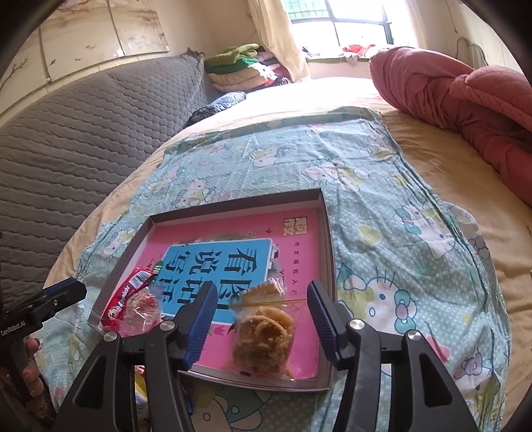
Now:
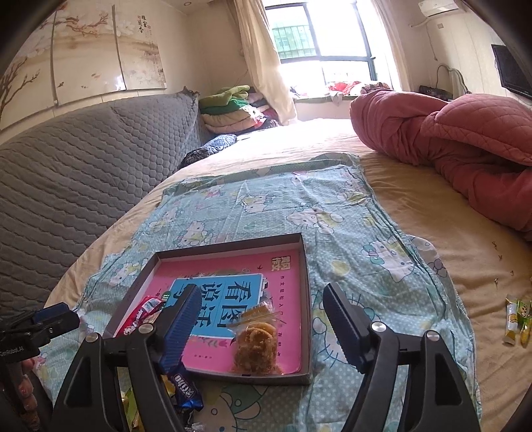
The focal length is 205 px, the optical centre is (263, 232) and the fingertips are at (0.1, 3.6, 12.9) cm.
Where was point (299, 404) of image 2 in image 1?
[311, 419]
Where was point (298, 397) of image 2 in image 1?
[311, 410]
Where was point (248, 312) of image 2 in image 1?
[253, 292]
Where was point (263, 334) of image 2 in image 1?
[274, 328]
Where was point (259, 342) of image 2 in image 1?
[267, 339]
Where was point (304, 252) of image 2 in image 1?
[325, 212]
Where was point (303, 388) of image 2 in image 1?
[317, 398]
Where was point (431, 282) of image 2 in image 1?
[473, 264]
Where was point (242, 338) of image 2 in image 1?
[245, 330]
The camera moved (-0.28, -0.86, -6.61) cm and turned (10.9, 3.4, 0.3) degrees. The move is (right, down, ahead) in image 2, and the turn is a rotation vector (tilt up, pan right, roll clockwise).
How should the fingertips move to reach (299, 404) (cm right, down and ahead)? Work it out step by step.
Match in image 1: (311, 419)
Lens distortion: too large to triangulate
Depth ≈ 14.1 cm
Right of the camera ≈ 3.4 cm
Down from the camera ≈ 16.3 cm
Offset = (right, down, depth) - fingertips = (3.4, 16.3, 14.1) - (0.1, 3.6, 12.9) = (3.3, 12.7, 1.2) cm
Between the fingers? no
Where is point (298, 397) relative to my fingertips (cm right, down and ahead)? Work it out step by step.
Match in image 1: (311, 410)
Lens distortion: too large to triangulate
Depth ≈ 14.8 cm
Right of the camera ≈ 3.4 cm
Down from the camera ≈ 16.0 cm
Offset = (right, down, depth) - fingertips = (3.4, 16.0, 14.8) - (0.1, 3.6, 12.9) = (3.3, 12.4, 1.9) cm
Between the fingers? no
